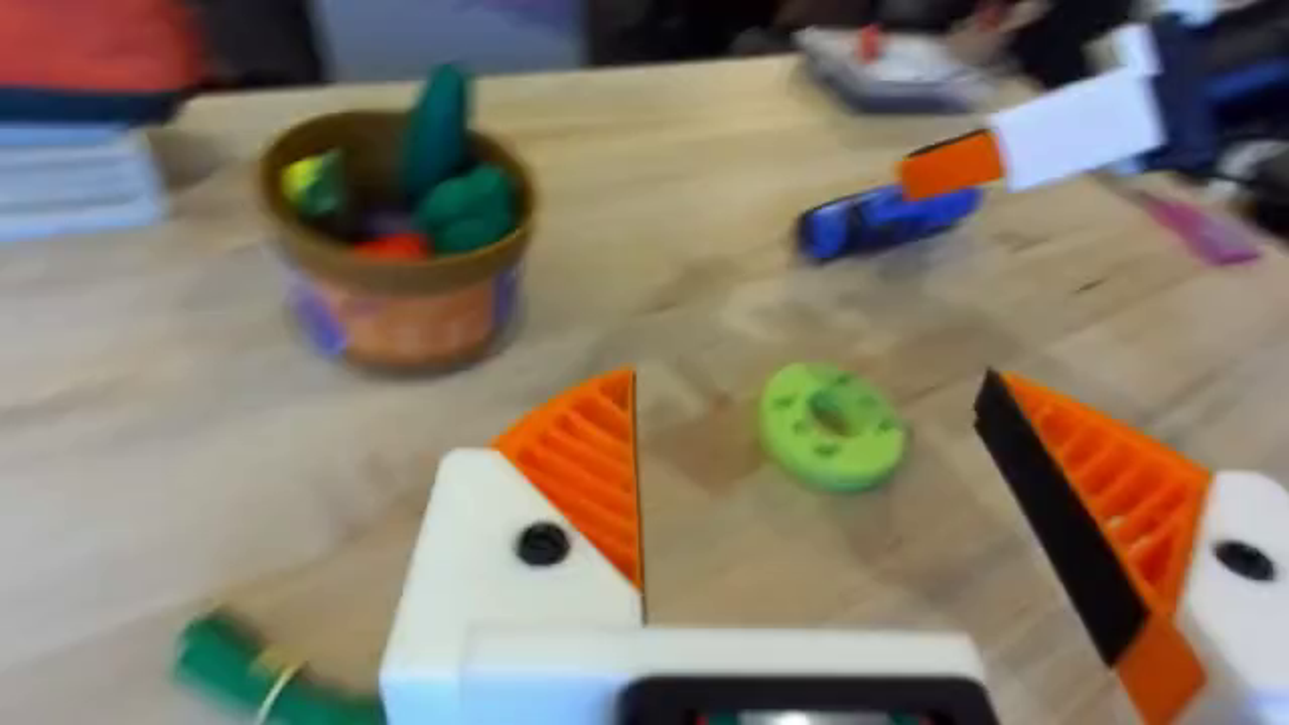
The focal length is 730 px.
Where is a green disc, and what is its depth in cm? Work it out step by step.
Location: (834, 431)
Edge pixels: (762, 395), (897, 462)
Span in the image = √((897 - 762)² + (462 - 395)²) = 151 px
Physical span ≈ 8.8 cm
Depth = focal length · physical span / span in the image = 730 · 8.8 / 151 = 42.5 cm
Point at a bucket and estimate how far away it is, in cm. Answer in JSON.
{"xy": [399, 315], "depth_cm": 36.7}
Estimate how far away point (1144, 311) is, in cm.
65.2
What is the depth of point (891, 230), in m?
0.593
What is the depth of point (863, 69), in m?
0.790
